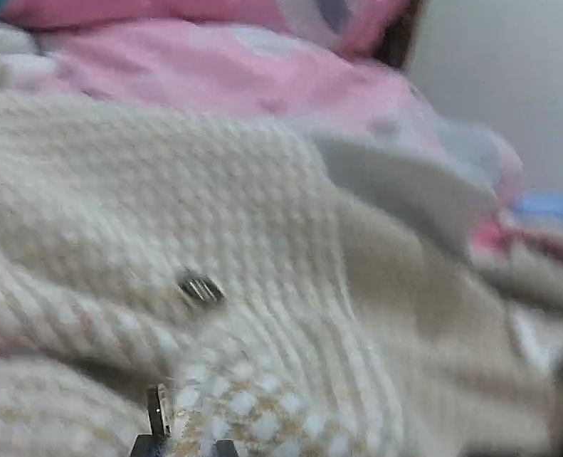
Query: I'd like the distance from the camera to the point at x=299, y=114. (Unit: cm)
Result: The point at x=299, y=114 has a depth from the camera of 66.8 cm.
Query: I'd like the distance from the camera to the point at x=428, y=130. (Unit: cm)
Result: The point at x=428, y=130 has a depth from the camera of 77.8 cm.
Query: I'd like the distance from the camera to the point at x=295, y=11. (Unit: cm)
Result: The point at x=295, y=11 has a depth from the camera of 73.7 cm.
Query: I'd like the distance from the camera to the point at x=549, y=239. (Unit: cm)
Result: The point at x=549, y=239 has a depth from the camera of 62.3 cm.
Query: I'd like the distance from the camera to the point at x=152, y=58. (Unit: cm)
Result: The point at x=152, y=58 has a depth from the camera of 65.9 cm.
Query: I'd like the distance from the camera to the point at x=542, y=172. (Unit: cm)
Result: The point at x=542, y=172 has a depth from the camera of 162.5 cm.
